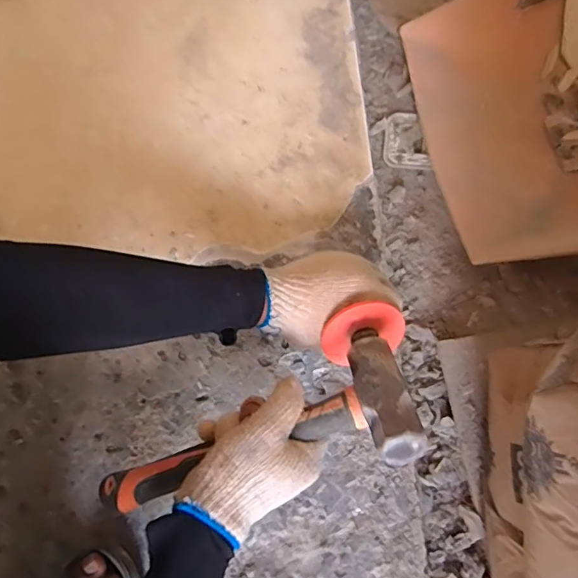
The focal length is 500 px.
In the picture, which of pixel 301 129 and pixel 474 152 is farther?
pixel 474 152

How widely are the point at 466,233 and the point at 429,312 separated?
0.354 ft

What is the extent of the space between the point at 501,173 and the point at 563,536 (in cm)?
49.9

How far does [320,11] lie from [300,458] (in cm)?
58.8

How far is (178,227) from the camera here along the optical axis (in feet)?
2.038

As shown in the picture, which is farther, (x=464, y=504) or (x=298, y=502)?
(x=464, y=504)

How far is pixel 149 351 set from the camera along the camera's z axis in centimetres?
57.8

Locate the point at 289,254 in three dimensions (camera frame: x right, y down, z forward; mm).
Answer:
(0, -40, 595)

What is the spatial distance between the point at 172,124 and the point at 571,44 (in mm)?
577

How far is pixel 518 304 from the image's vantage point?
65.9 centimetres

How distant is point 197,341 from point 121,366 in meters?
0.093

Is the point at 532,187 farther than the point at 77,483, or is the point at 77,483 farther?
the point at 532,187

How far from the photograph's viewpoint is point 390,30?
82.1 centimetres

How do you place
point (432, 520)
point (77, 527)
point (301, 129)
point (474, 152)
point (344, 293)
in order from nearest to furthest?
point (344, 293) → point (77, 527) → point (432, 520) → point (301, 129) → point (474, 152)

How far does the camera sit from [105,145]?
677 mm

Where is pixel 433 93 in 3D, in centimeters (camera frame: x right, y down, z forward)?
(20.1, -27.2, 73.7)

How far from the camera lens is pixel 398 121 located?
739mm

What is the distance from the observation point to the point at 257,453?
0.366 m

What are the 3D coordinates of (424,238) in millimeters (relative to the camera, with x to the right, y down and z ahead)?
(182, -66, 691)

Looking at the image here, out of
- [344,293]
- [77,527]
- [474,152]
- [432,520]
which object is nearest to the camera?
[344,293]

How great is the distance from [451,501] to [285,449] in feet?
1.020

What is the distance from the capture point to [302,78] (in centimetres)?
66.8

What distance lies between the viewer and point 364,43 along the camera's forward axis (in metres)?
0.799
